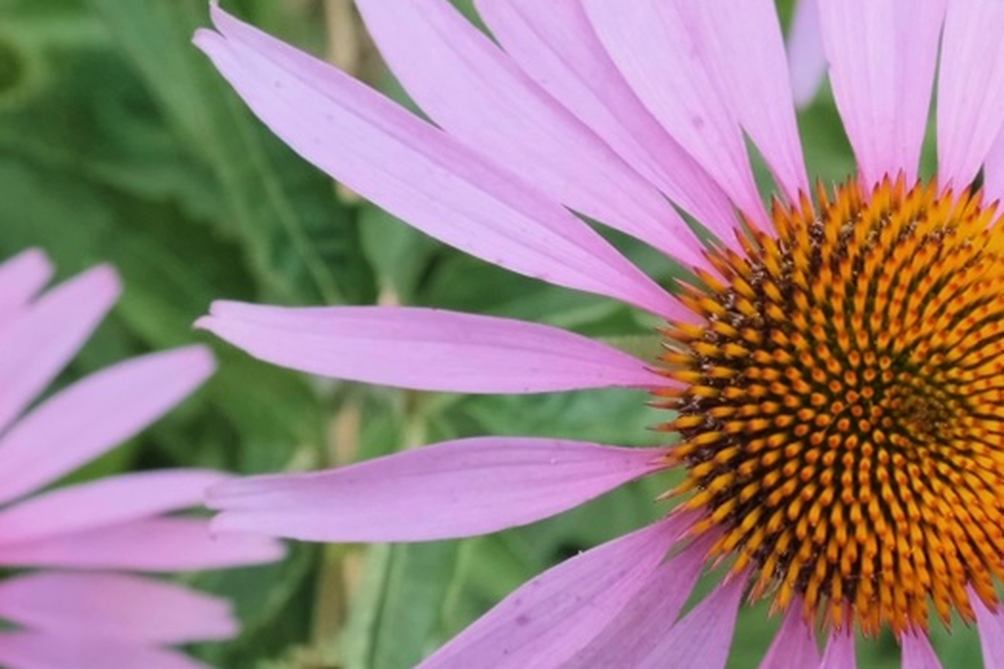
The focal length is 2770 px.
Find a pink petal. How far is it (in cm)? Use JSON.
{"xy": [431, 348], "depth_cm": 20.0}
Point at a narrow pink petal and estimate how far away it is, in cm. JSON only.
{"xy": [417, 171], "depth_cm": 20.1}
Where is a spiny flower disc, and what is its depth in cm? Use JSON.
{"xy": [888, 406], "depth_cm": 21.4}
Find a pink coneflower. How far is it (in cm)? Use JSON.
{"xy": [817, 388], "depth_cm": 21.4}
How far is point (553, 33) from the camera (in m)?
0.21
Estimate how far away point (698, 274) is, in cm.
21.6
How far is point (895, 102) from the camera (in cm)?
21.9
